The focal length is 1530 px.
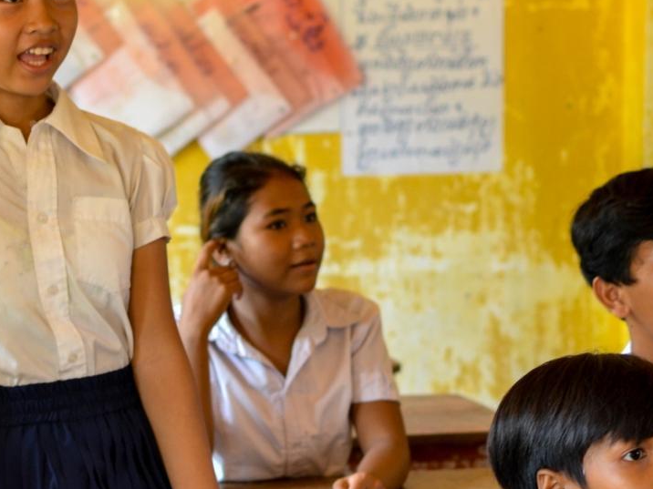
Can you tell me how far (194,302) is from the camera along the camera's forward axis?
2.34 m

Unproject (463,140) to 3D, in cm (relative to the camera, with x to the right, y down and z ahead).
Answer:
(40, -31, 454)

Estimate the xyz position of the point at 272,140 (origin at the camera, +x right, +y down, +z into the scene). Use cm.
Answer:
(-16, -30, 440)

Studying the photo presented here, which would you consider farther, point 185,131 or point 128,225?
point 185,131

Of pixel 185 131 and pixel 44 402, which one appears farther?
pixel 185 131

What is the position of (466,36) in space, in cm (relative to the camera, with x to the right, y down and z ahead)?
(41, -61, 452)

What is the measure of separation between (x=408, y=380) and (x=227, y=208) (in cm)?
216

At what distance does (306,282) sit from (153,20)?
198 cm

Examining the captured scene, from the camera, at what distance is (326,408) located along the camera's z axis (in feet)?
8.07

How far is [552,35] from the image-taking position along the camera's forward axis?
4.59 m

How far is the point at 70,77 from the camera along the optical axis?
13.9 ft

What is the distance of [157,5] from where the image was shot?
4.27 meters

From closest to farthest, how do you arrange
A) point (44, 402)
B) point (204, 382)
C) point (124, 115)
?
1. point (44, 402)
2. point (204, 382)
3. point (124, 115)

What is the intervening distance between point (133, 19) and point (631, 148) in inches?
59.8

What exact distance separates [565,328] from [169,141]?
134 cm

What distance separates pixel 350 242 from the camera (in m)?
4.50

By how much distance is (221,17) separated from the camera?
14.2 ft

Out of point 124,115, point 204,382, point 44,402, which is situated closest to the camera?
point 44,402

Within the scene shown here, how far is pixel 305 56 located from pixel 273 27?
0.42 feet

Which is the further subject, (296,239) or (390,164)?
(390,164)

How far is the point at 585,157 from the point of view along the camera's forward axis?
15.2 ft

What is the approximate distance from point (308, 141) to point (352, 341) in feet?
6.48

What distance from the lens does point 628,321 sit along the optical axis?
2.15 m
